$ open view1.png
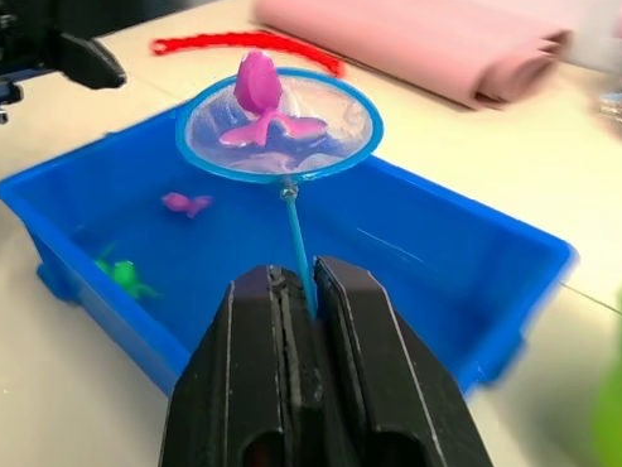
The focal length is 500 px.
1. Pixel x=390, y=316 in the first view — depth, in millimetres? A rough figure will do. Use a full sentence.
The picture puts pixel x=390, y=316 in the first view at a depth of 70 mm.
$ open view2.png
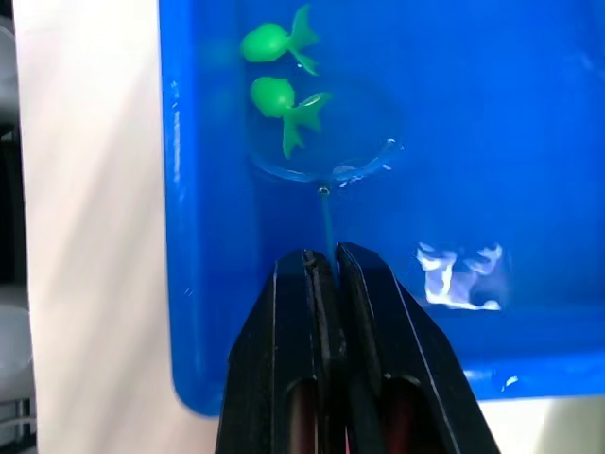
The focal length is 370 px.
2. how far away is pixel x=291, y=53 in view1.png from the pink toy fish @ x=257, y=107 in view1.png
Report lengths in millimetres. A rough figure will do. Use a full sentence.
The distance of the pink toy fish @ x=257, y=107 in view1.png from pixel x=291, y=53 in view1.png is about 536 mm.
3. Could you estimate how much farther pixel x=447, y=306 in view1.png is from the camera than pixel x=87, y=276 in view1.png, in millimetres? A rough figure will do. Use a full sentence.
The extra depth of pixel x=447, y=306 in view1.png over pixel x=87, y=276 in view1.png is 62 mm.
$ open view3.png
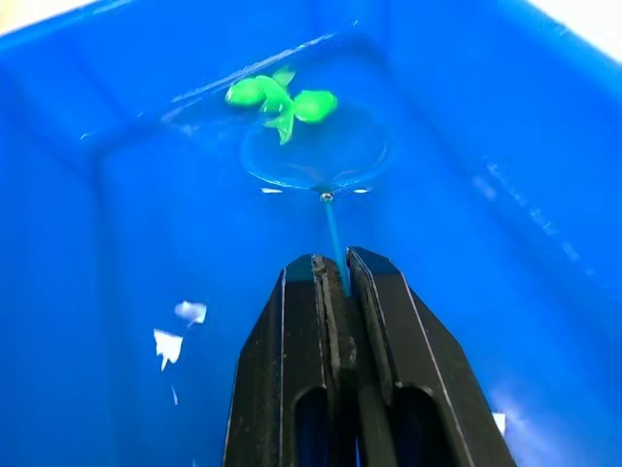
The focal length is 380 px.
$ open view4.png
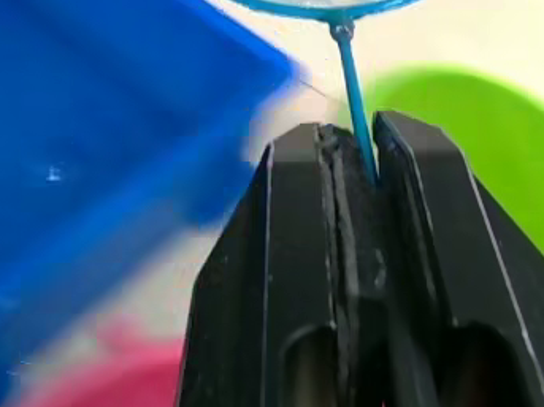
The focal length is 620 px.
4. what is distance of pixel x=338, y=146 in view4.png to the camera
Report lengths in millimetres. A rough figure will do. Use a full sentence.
The estimated depth of pixel x=338, y=146 in view4.png from the camera is 81 mm.
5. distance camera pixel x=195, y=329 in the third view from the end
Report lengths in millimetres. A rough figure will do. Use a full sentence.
The z-distance from the camera to pixel x=195, y=329 in the third view from the end is 126 mm.
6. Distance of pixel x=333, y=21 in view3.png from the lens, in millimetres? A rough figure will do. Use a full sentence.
Measured from the camera, pixel x=333, y=21 in view3.png is 215 mm away.
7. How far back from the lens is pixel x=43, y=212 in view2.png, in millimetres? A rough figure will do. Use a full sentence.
Pixel x=43, y=212 in view2.png lies at roughly 198 mm from the camera.
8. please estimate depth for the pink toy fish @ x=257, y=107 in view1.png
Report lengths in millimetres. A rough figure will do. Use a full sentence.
The camera is separated from the pink toy fish @ x=257, y=107 in view1.png by 189 mm.
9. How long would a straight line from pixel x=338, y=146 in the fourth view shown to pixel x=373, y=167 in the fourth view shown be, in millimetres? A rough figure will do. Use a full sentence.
The real-world distance between pixel x=338, y=146 in the fourth view shown and pixel x=373, y=167 in the fourth view shown is approximately 5 mm.
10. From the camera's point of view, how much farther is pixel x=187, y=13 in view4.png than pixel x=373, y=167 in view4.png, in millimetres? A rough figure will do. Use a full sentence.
The front-to-back separation from pixel x=373, y=167 in view4.png back to pixel x=187, y=13 in view4.png is 233 mm.
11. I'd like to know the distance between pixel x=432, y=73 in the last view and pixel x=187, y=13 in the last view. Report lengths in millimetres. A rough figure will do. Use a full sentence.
As the crow flies, pixel x=432, y=73 in the last view to pixel x=187, y=13 in the last view is 127 mm.
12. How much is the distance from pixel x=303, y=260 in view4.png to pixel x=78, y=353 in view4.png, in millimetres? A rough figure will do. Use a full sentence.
The segment joining pixel x=303, y=260 in view4.png and pixel x=78, y=353 in view4.png has a length of 224 mm.
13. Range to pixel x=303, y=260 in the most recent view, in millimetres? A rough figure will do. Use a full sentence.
The range from the camera to pixel x=303, y=260 in the most recent view is 64 mm.
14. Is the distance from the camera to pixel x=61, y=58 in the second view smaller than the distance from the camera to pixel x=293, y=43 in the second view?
no
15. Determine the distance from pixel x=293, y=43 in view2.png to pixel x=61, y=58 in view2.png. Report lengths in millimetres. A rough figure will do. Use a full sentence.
From pixel x=293, y=43 in view2.png to pixel x=61, y=58 in view2.png it is 141 mm.
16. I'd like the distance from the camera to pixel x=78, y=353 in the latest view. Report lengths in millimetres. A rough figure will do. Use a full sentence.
Seen from the camera, pixel x=78, y=353 in the latest view lies at a depth of 266 mm.
